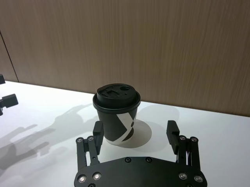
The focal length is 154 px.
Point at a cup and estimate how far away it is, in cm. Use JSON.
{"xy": [116, 117], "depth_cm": 26.4}
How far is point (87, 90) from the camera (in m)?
0.509
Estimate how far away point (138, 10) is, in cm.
35.2
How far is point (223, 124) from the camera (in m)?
0.361
